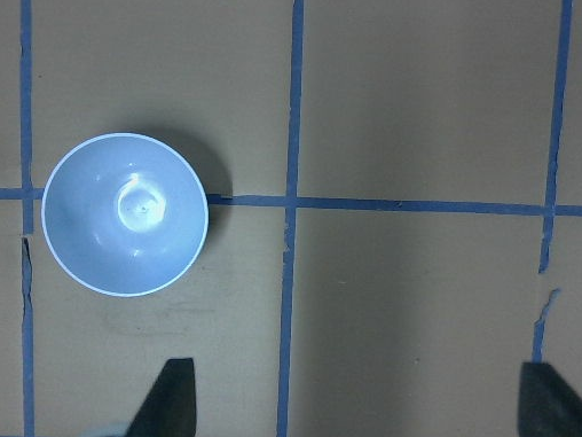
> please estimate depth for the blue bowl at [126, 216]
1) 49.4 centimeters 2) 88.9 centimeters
1
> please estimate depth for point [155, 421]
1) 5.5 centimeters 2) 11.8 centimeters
2
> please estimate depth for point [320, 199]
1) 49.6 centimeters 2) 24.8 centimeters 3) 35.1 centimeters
1
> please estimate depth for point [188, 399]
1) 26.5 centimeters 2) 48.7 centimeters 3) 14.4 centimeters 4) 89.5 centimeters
3
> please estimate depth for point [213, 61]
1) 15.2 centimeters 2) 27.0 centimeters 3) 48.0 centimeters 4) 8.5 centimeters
3
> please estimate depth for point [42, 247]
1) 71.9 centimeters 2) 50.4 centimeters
2
